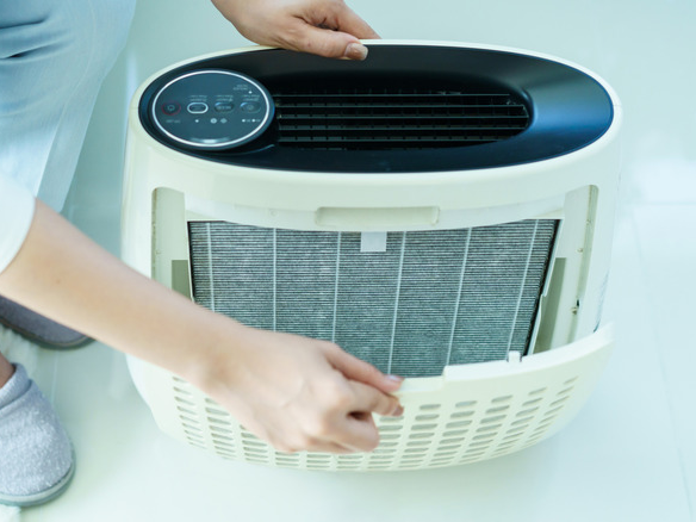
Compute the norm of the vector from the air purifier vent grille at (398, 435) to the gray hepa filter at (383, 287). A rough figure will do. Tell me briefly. It's about 12 cm.
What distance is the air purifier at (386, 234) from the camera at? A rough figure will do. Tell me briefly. Looks like 105 cm.
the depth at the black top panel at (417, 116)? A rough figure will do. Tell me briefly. The camera is 109 cm from the black top panel at (417, 116).
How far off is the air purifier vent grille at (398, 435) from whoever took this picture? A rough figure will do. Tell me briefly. Maybe 108 cm.
